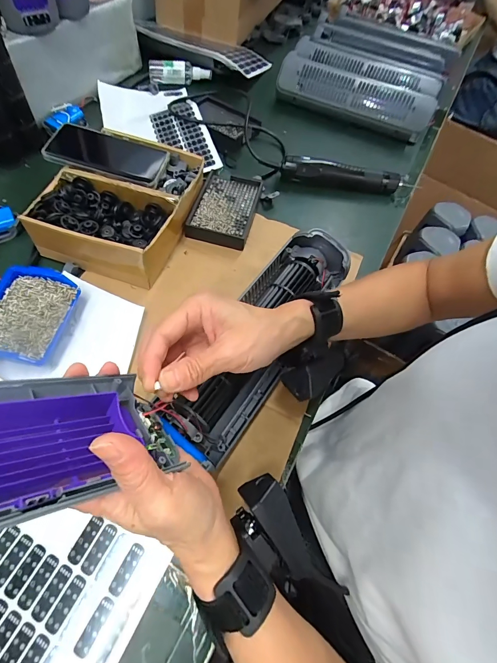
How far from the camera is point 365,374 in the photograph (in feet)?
2.219

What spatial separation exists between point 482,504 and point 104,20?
84.5cm

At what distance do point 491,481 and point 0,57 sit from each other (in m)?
0.691

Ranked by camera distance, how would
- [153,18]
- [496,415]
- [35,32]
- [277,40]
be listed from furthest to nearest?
1. [277,40]
2. [153,18]
3. [35,32]
4. [496,415]

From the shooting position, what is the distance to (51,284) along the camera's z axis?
357 millimetres

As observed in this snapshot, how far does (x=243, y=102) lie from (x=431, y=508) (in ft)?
2.319

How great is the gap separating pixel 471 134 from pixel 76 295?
1.375 meters

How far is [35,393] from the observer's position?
7.66 inches

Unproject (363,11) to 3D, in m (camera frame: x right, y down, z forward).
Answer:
(0.329, -0.949, 0.974)

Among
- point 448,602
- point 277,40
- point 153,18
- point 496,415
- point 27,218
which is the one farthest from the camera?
point 277,40

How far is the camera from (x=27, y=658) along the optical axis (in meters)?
0.247

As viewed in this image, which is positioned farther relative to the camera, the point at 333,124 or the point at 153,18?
the point at 153,18

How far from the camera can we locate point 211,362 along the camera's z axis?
0.773 feet

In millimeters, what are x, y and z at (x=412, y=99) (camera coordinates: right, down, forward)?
(298, -437, 636)

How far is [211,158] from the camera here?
55.3cm

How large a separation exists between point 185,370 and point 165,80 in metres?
0.740

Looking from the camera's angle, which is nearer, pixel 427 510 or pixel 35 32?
pixel 427 510

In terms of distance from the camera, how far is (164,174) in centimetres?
44.1

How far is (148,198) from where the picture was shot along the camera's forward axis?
41.3 centimetres

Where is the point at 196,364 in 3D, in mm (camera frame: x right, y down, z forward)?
(-40, 23, 236)

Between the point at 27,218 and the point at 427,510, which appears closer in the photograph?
the point at 427,510

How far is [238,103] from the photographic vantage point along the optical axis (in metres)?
0.634

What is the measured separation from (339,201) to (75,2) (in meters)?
0.554
